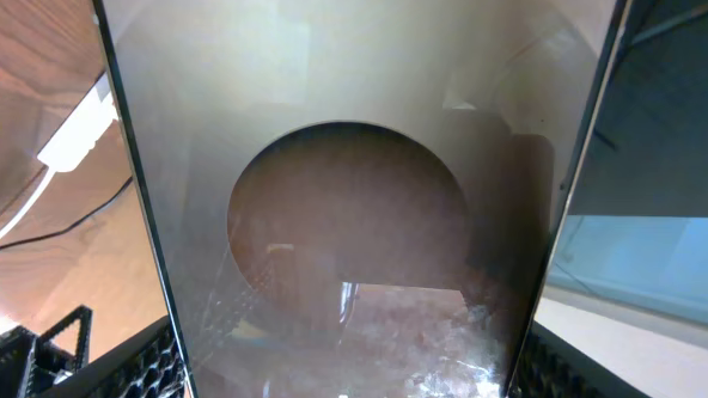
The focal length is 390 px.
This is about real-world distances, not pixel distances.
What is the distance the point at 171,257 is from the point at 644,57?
0.679 meters

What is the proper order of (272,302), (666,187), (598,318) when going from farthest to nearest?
(598,318) → (666,187) → (272,302)

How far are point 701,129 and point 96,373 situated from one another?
29.18 inches

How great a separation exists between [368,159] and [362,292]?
29 mm

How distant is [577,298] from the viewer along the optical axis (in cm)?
136.9

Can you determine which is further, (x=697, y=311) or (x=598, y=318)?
(x=598, y=318)

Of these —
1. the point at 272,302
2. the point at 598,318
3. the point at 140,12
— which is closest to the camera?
the point at 140,12

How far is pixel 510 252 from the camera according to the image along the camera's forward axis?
0.077m

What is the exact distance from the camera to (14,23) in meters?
0.342

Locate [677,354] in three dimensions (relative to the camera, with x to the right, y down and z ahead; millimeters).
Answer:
(832, 400, 996)

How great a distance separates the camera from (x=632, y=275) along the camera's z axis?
1.197 meters

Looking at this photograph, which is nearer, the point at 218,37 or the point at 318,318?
the point at 218,37

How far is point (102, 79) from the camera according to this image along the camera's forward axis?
511 mm

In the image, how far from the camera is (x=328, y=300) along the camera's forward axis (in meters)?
0.082

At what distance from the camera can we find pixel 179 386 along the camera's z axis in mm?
93

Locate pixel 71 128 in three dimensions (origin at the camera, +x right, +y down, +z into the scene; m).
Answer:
(-0.366, -0.091, 0.494)

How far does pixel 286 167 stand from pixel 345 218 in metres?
0.015

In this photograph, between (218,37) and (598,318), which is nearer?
(218,37)

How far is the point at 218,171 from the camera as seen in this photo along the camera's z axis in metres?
0.071

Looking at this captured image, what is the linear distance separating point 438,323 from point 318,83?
2.18 inches

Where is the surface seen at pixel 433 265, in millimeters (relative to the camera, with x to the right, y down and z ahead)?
(16, 13, 78)

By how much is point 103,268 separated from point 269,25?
3.412 feet

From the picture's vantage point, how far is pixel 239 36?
62mm
